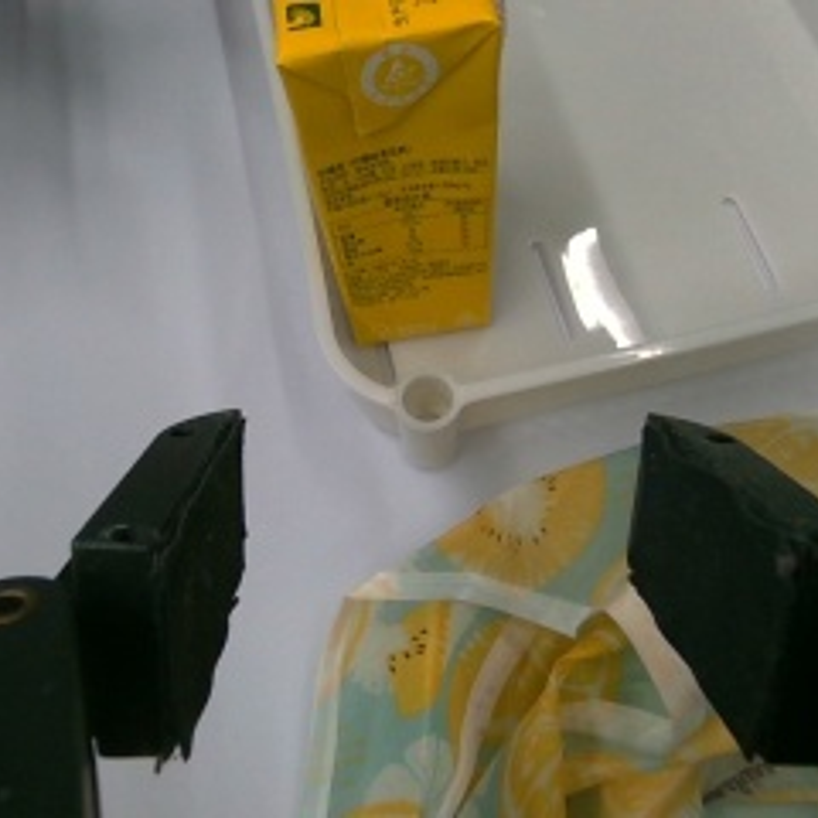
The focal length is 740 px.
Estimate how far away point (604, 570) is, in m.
0.15
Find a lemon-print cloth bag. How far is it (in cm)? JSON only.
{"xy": [509, 700], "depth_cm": 15.9}
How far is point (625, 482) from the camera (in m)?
0.16
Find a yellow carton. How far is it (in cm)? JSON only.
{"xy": [386, 59], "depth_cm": 13.4}
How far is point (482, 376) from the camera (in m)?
0.22
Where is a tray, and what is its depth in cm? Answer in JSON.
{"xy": [795, 165], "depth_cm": 24.0}
